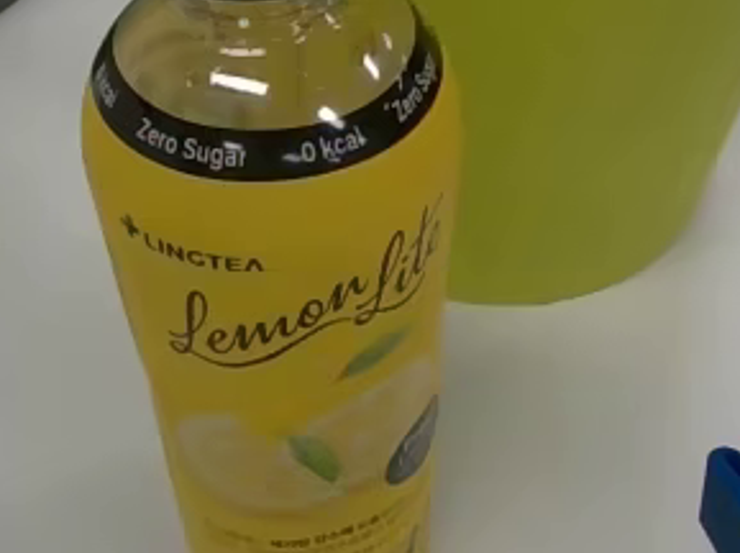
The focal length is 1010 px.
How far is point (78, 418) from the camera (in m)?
0.302
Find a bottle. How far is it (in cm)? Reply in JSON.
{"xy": [272, 165], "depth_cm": 13.9}
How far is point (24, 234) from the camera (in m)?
0.355
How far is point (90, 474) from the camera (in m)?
0.289
